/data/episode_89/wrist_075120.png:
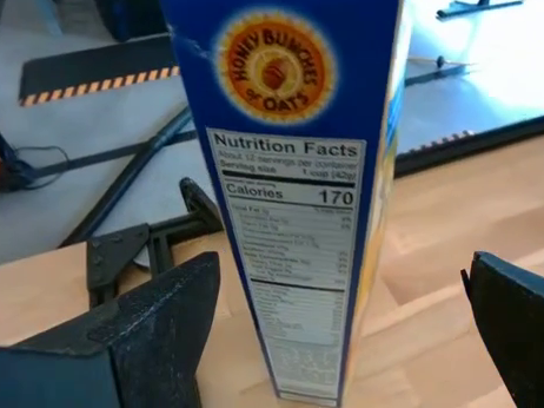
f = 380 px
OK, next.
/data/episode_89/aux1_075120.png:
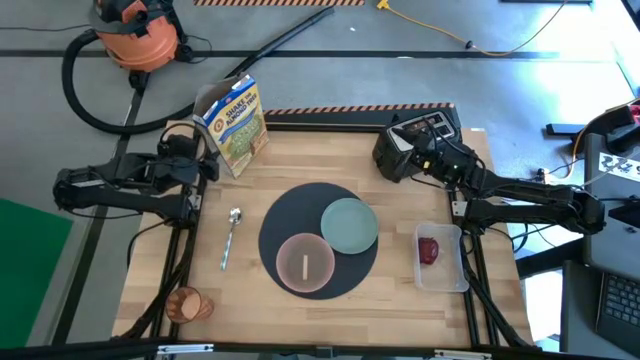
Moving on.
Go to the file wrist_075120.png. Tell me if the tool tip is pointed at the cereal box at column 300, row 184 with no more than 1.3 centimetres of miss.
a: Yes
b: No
b
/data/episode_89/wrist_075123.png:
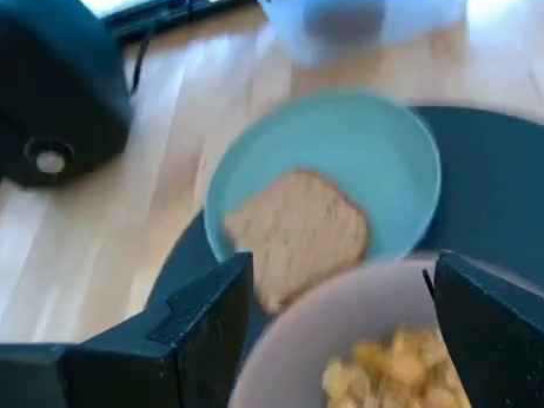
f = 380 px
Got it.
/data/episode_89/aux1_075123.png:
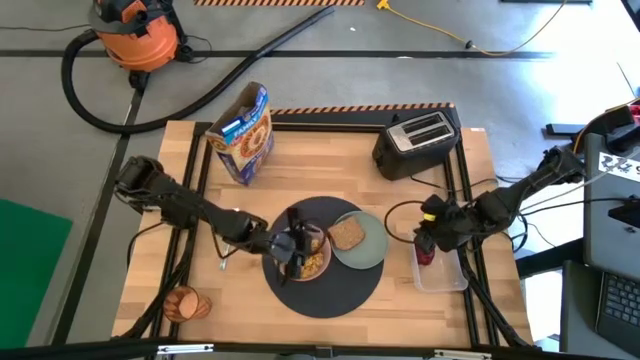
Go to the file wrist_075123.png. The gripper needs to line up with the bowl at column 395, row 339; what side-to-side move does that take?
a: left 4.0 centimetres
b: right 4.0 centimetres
b
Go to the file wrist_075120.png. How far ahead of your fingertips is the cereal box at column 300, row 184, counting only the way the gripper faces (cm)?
1.2 centimetres
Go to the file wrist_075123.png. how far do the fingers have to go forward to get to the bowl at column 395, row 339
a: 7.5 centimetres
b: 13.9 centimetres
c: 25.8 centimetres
a
